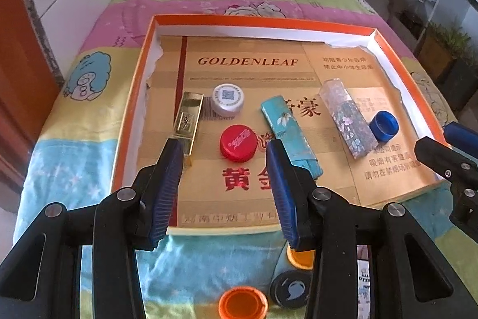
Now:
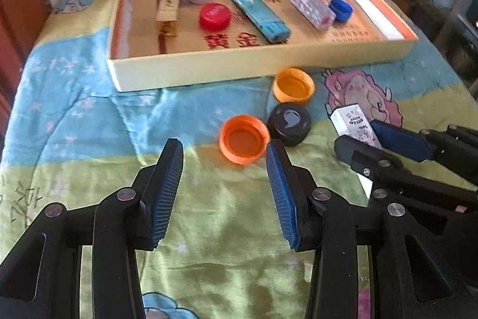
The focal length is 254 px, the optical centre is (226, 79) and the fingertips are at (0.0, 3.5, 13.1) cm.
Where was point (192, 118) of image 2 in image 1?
[195, 276]
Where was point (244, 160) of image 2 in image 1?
out of view
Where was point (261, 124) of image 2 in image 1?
[262, 296]
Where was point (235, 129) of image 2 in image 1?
[235, 295]
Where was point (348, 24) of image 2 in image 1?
[390, 145]
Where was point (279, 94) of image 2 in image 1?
[291, 257]
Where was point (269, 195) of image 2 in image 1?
out of view
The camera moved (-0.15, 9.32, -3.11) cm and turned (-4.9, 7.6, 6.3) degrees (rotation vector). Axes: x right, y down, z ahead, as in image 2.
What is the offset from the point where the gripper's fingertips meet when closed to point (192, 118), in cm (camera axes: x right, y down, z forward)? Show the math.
In image 1: (195, 276)
Lens distortion: too large to triangulate
Estimated depth ≈ 16.7 cm
Right of the camera = (x - centre x) × depth / focal length = (192 - 226) × 16.7 / 254 = -2.2 cm
Down from the camera = (y - centre y) × depth / focal length = (118 - 79) × 16.7 / 254 = 2.6 cm
From the fingertips = (right, down, depth) - fingertips = (-2.2, 2.6, 16.7) - (0.0, 3.5, 13.1) = (-2.2, -0.9, 3.6) cm
Between the fingers? no
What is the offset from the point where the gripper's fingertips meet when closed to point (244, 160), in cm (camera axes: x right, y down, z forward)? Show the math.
In image 1: out of view, so can't triangulate
Estimated depth ≈ 14.5 cm
Right of the camera = (x - centre x) × depth / focal length = (244 - 226) × 14.5 / 254 = 1.0 cm
Down from the camera = (y - centre y) × depth / focal length = (160 - 79) × 14.5 / 254 = 4.6 cm
From the fingertips = (right, down, depth) - fingertips = (1.0, 4.6, 14.5) - (0.0, 3.5, 13.1) = (1.0, 1.1, 1.4) cm
Between the fingers? maybe
